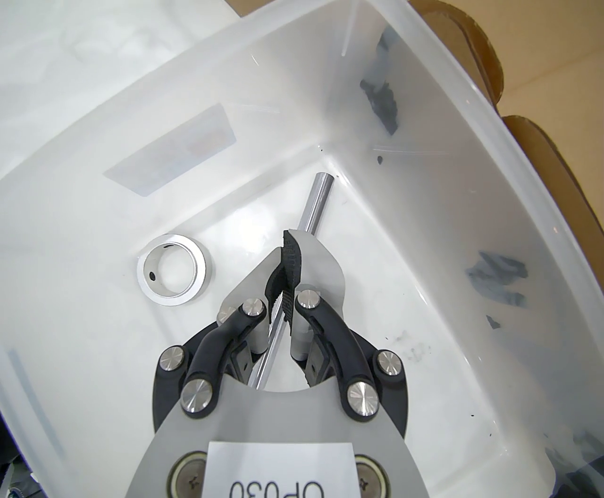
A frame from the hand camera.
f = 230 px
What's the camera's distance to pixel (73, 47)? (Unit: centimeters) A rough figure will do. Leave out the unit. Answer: 19
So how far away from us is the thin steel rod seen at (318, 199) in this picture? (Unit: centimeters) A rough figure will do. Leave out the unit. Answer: 17
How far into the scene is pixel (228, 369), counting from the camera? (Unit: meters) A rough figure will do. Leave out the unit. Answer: 0.07
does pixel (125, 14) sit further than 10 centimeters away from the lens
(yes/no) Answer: yes
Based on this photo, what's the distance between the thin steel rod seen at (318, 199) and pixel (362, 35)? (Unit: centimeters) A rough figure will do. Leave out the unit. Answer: 10
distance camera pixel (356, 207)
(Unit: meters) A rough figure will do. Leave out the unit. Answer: 0.16
